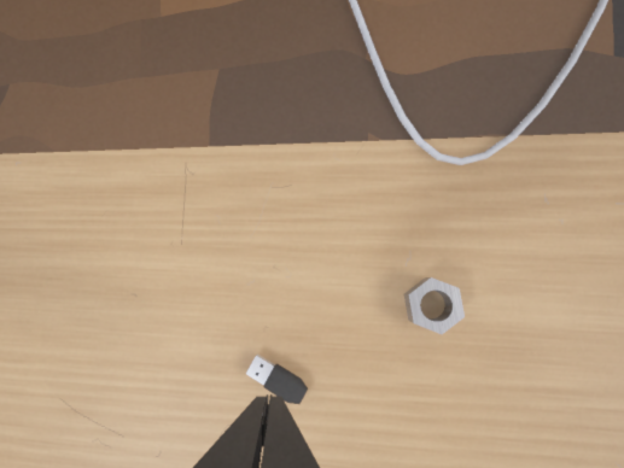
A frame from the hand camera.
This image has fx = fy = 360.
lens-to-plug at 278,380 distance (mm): 196
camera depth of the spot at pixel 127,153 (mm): 227
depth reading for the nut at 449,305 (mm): 197
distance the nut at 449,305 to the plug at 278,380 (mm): 101
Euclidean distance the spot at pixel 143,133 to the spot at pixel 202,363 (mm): 150
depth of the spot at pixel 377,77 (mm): 224
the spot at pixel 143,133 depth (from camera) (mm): 228
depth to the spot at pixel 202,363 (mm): 208
